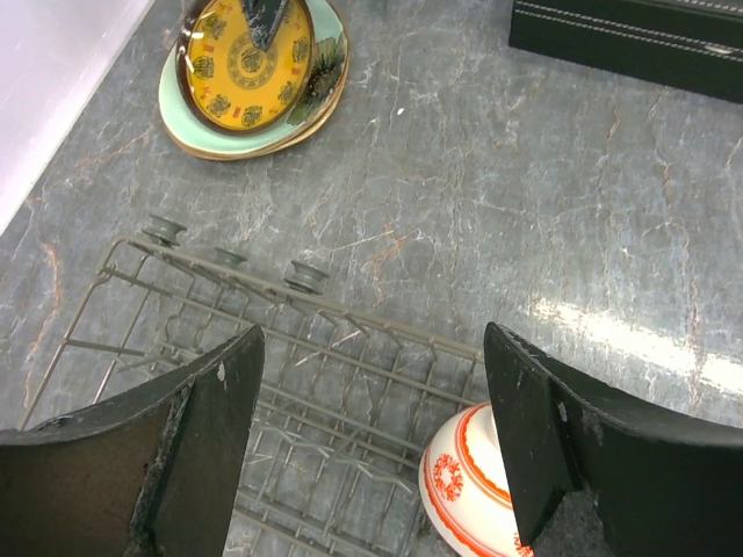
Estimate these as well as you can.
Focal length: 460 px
- Operator question: is the pale green plate seen at 189,132 to the gripper's left in this view?
a: Yes
b: No
- a: Yes
- How far ahead of the fingertips is the pale green plate seen at 189,132, measured along the gripper's pointing direction?
a: 6.0 centimeters
b: 30.2 centimeters
c: 17.6 centimeters
d: 10.2 centimeters
- b: 30.2 centimeters
